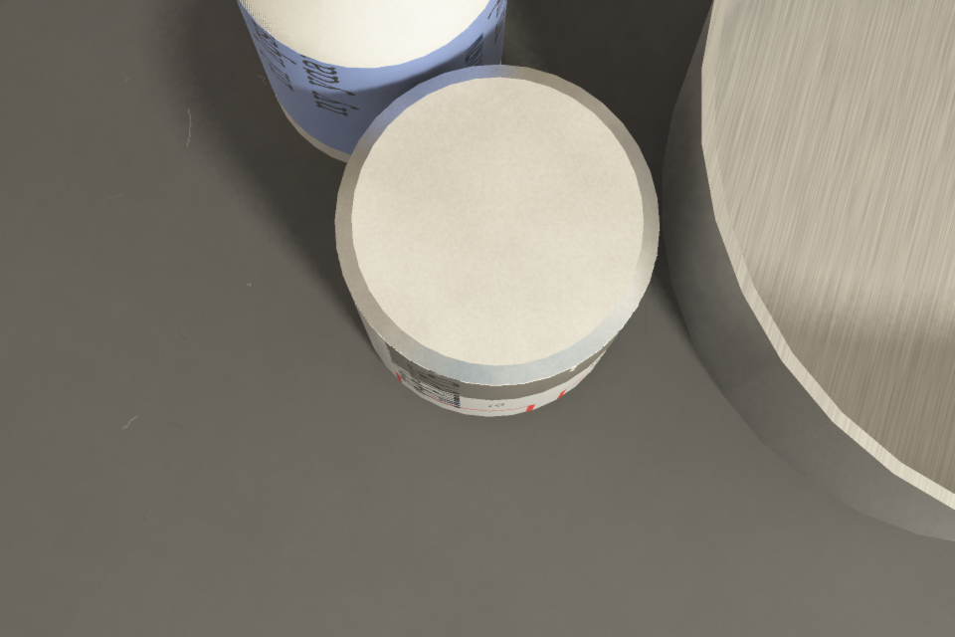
What's the camera depth reading for the can near (495,236)?
0.44 m.
What's the camera depth reading for the surface at (668,241)?
0.54 m.
What's the camera depth reading for the surface at (795,210)?
0.55 m.
